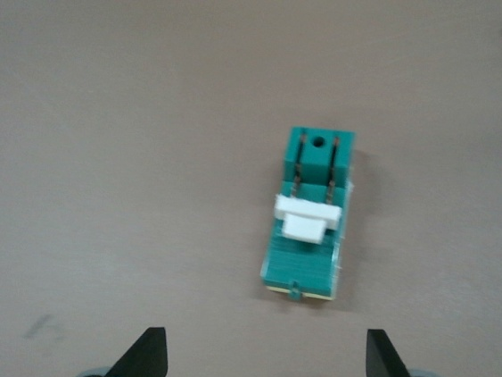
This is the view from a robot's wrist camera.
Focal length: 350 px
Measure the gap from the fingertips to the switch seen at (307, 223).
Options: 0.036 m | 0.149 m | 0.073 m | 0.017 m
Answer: 0.073 m
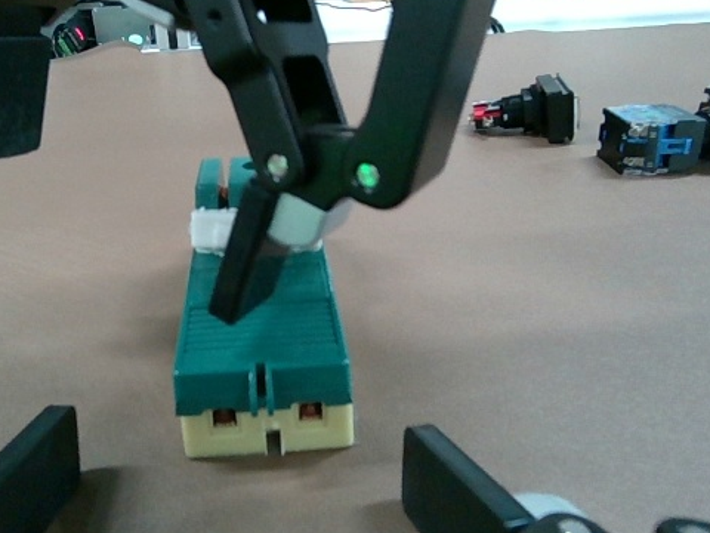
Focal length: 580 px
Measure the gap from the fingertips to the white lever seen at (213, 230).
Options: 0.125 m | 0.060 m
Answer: 0.060 m
